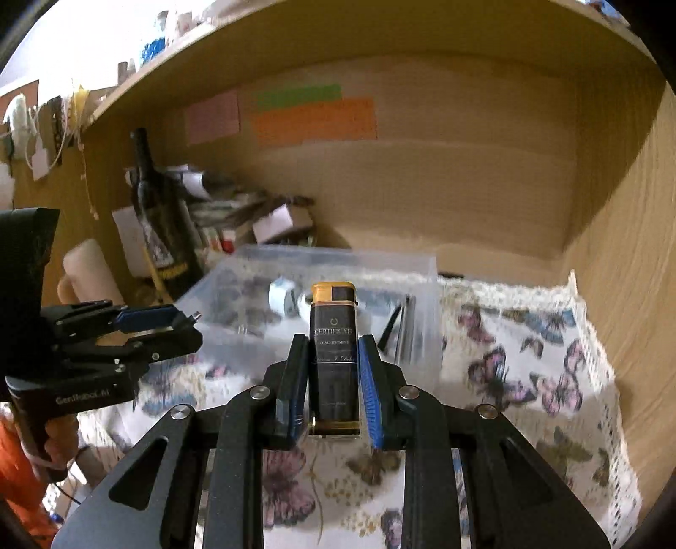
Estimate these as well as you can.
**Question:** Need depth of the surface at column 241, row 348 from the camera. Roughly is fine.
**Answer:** 22 cm

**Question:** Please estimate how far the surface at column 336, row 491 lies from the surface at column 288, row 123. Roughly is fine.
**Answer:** 47 cm

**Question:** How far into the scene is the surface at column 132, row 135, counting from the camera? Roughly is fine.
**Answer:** 25 cm

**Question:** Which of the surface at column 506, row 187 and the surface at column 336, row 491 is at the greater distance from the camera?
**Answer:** The surface at column 506, row 187

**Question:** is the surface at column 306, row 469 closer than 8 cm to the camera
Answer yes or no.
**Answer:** No

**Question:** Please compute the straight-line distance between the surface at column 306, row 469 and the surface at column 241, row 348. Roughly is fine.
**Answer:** 12 cm

